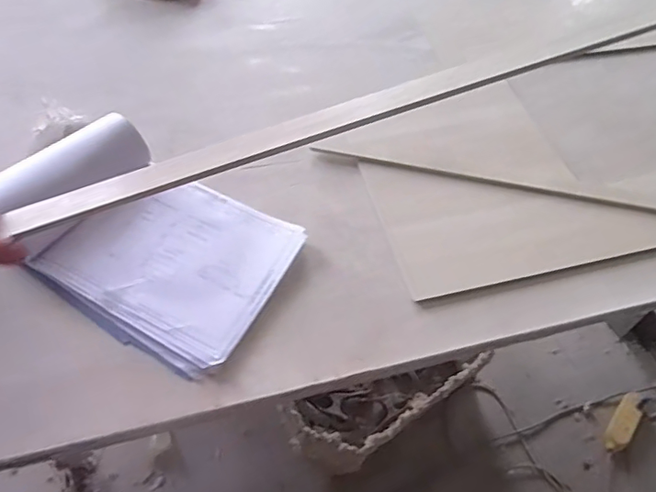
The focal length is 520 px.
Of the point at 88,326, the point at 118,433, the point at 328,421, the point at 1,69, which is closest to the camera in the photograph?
the point at 118,433

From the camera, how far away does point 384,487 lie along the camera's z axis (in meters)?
1.425

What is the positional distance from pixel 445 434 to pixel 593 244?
92.4 cm

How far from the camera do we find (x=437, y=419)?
1514mm

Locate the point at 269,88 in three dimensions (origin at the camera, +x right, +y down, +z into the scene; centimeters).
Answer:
(-10.4, -28.0, 91.4)

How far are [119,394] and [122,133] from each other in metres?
0.360

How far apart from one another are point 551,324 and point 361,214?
29.5 centimetres

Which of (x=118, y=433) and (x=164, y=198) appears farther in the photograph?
(x=164, y=198)

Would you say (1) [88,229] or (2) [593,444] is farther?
(2) [593,444]

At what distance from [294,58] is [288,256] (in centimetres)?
44.0

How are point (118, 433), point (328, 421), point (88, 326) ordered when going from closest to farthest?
point (118, 433) < point (88, 326) < point (328, 421)

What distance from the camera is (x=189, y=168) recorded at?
477 millimetres

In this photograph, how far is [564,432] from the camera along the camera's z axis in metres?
1.515

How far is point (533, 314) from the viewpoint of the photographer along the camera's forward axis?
0.684 metres

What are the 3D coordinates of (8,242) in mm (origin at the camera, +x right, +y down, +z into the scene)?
(-276, -3, 452)

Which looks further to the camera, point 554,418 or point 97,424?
point 554,418

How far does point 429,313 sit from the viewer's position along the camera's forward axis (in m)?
0.678

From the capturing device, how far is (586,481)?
1447mm

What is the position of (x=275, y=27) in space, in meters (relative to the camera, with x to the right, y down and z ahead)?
(-0.105, -0.436, 1.016)

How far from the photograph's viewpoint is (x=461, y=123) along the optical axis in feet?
2.796

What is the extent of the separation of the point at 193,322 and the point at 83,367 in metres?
0.137

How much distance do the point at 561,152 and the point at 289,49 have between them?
514mm

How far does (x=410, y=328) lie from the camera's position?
2.184 feet
